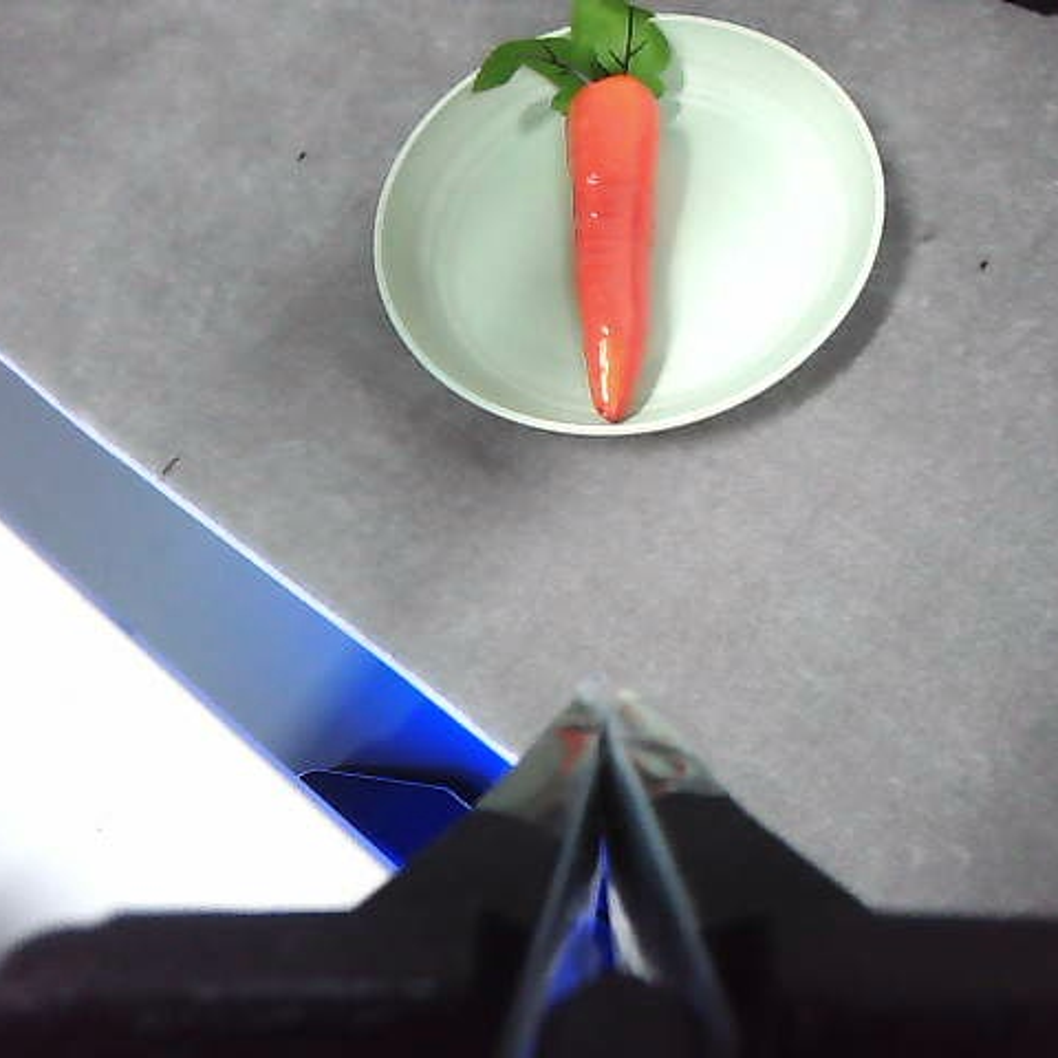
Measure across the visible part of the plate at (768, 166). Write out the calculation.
Real span ≈ 19.5 cm
Opposite edges: (388, 311), (875, 155)
Span in pixels = √((875 - 388)² + (311 - 155)²) = 511 px
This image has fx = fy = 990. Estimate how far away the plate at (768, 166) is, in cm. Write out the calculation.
Depth = focal length · real span / span in pixels = 990 · 19.5 / 511 = 37.8 cm
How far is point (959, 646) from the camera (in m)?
0.330
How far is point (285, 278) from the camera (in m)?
0.426
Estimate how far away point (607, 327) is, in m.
0.361
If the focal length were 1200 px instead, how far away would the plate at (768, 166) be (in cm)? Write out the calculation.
Depth = focal length · real span / span in pixels = 1200 · 19.5 / 511 = 45.8 cm
